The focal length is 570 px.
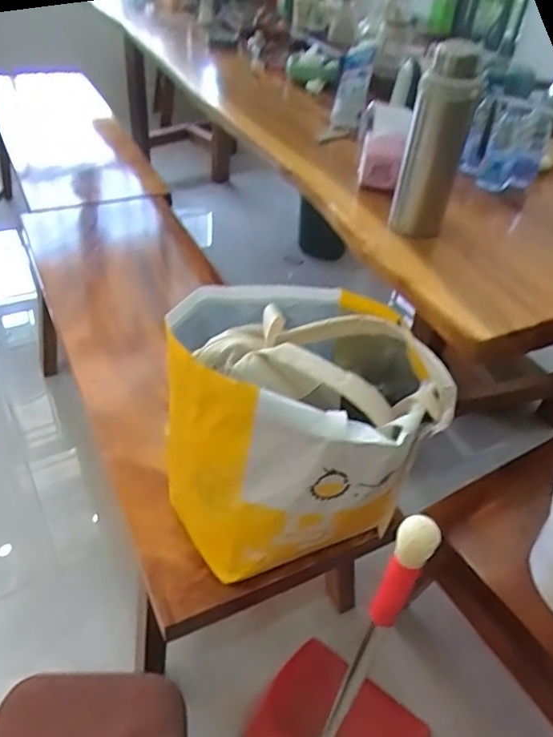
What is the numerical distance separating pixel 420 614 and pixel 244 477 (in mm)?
735

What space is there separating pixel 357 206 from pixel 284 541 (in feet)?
2.095

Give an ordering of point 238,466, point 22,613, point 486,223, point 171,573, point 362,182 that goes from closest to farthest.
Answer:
point 238,466 < point 171,573 < point 362,182 < point 486,223 < point 22,613

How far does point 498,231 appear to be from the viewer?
1195 millimetres

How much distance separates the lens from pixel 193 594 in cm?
79.6

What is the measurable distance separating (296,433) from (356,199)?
59.5 centimetres

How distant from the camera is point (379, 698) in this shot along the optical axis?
39.89 inches

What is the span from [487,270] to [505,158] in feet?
0.807

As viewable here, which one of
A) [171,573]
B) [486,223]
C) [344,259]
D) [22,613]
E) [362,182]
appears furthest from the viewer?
[344,259]

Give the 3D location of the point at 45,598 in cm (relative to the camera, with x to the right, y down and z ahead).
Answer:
(-59.3, 58.9, 147.1)

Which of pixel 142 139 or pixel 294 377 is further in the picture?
pixel 142 139

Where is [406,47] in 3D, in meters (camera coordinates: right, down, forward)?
(0.335, -0.825, 1.465)

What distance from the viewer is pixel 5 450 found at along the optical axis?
5.548ft

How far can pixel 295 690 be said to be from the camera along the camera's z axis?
3.479ft

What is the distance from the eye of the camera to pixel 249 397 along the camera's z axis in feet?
2.137

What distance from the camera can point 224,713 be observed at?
1.052 meters

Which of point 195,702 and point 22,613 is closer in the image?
point 195,702

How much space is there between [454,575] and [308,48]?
129.7cm

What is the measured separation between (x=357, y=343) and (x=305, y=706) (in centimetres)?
68.5

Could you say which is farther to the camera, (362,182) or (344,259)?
(344,259)

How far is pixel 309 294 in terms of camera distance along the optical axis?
32.72 inches

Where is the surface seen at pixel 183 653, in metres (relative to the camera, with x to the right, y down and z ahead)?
(-0.174, 0.537, 1.081)

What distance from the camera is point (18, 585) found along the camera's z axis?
1.465 metres
